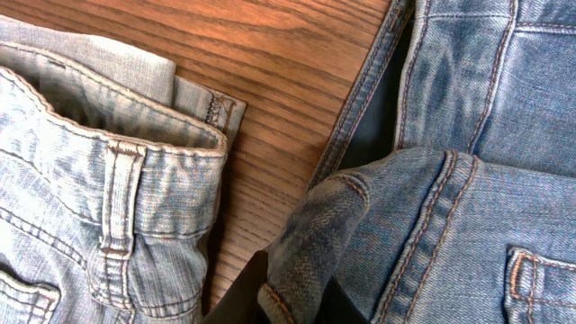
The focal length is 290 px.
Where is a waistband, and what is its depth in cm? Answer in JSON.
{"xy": [67, 149], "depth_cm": 10.7}
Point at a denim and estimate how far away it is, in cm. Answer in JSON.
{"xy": [112, 160], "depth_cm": 10.5}
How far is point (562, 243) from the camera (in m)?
0.12
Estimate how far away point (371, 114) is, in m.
0.14
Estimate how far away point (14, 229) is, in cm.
14.1
